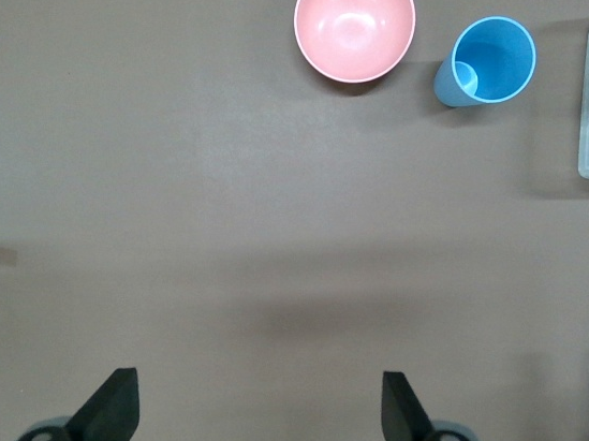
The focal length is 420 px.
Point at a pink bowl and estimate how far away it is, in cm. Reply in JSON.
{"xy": [354, 18], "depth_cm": 49.7}
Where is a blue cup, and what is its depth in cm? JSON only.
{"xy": [487, 69], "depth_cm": 48.5}
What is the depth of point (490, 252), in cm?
53.9
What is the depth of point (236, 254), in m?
0.550
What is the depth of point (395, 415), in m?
0.128
